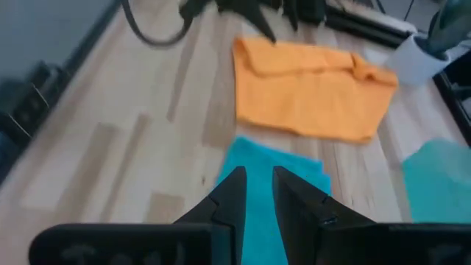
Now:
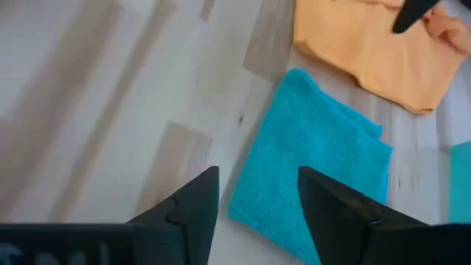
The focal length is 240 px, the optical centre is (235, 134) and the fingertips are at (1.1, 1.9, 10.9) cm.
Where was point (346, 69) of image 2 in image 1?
[282, 126]
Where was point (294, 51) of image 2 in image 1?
[239, 124]
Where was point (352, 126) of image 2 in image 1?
[291, 166]
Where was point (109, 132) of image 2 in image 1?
[115, 205]
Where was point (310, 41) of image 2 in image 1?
[247, 115]
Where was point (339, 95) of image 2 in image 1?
[282, 146]
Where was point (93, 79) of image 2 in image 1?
[103, 174]
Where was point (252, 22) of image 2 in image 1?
[204, 114]
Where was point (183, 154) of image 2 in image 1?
[165, 213]
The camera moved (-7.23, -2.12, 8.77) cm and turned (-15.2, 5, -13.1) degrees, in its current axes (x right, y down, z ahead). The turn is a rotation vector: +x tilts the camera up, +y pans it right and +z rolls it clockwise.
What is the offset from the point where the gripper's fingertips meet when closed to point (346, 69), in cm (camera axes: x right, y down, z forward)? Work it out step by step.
Match in image 1: (282, 126)
Lens distortion: small
Corrected for the turn = (282, 126) rotated by (15.2, -5, 13.1) degrees = (270, 70)
Disparity in x = 270 - 346 = -76 px
Pixels from centre = 270 - 235 = 35 px
Depth = (focal length * move right - pixels from centre * move ahead) / disparity = (240 * (-7.23) - 35 * 8.77) / (-76) = (-1735.2 - 306.95) / (-76) = -2042.15 / (-76) = 26.9 cm
Right of the camera = (x - centre x) * depth / focal length = (346 - 235) * 26.9 / 240 = 12.4 cm
Down from the camera = (y - centre y) * depth / focal length = (69 - 134) * 26.9 / 240 = -7.3 cm
Offset = (right, down, depth) - fingertips = (12.4, -7.3, 26.9) - (1.1, 1.9, 10.9) = (11.3, -9.2, 16.0) cm
Between the fingers? no
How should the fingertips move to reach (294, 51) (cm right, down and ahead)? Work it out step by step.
Match in image 1: (239, 124)
Lens distortion: small
Corrected for the turn = (239, 124) rotated by (15.2, -5, 13.1) degrees = (228, 57)
Disparity in x = 228 - 294 = -66 px
Pixels from centre = 228 - 235 = -7 px
Depth = (focal length * move right - pixels from centre * move ahead) / disparity = (240 * (-7.23) - (-7) * 8.77) / (-66) = (-1735.2 - (-61.39)) / (-66) = -1673.81 / (-66) = 25.4 cm
Right of the camera = (x - centre x) * depth / focal length = (294 - 235) * 25.4 / 240 = 6.2 cm
Down from the camera = (y - centre y) * depth / focal length = (51 - 134) * 25.4 / 240 = -8.8 cm
Offset = (right, down, depth) - fingertips = (6.2, -8.8, 25.4) - (1.1, 1.9, 10.9) = (5.1, -10.7, 14.5) cm
Between the fingers? no
